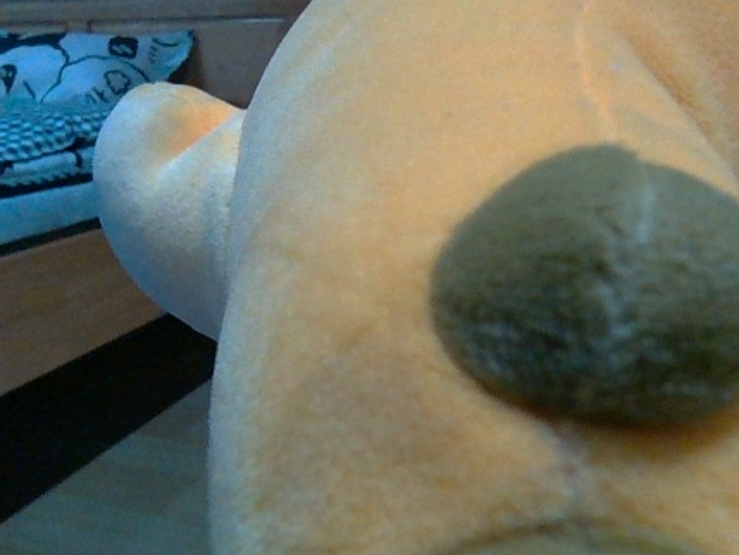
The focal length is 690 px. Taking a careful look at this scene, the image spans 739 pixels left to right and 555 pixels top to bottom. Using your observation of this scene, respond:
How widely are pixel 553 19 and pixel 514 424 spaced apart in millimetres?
47

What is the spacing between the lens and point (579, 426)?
0.060m

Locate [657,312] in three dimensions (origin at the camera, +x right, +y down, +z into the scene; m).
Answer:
(0.025, 0.003, 0.059)

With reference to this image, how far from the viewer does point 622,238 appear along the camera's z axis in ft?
0.198

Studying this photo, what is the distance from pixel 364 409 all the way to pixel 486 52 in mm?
41

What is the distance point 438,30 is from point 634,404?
0.048 meters

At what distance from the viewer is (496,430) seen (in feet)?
0.199

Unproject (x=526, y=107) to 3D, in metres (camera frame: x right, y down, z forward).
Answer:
(0.016, -0.018, 0.072)

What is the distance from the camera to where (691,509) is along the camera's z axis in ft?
0.187

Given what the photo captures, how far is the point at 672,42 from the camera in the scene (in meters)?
0.081

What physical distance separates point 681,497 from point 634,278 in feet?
0.065

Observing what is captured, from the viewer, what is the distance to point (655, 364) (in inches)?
2.29

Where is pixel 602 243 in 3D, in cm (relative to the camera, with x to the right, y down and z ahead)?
(2.1, -0.3, 6.1)

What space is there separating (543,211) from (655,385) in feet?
0.062

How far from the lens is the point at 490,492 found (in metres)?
0.058

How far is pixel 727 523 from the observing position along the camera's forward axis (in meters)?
0.057

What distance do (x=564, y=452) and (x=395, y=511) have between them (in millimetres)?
16

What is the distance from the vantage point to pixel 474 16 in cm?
8.1
